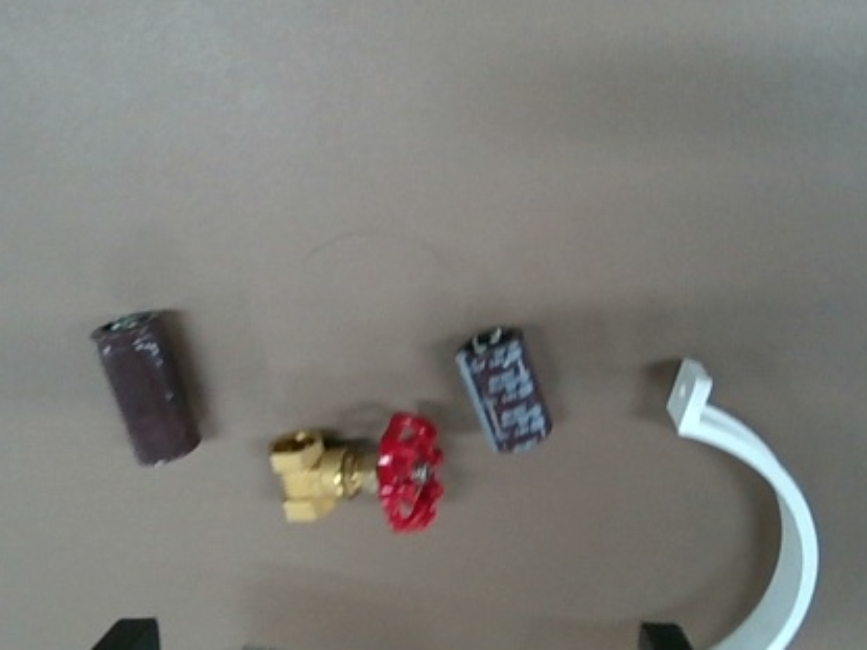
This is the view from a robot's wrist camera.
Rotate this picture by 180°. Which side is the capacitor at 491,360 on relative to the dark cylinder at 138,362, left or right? left
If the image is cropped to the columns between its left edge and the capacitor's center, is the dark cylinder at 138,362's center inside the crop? yes
